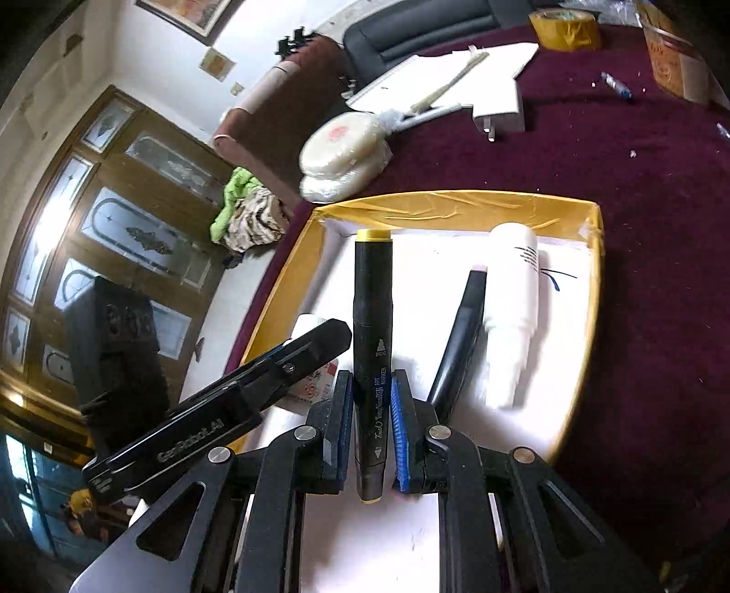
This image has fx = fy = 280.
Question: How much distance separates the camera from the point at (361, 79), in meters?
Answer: 1.085 m

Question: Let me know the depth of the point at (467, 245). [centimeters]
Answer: 16.9 cm

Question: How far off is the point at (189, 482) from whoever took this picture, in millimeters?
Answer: 52 mm

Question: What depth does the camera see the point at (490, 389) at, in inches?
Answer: 4.5 in

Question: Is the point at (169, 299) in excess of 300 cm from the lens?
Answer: No

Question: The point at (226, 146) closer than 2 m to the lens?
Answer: Yes

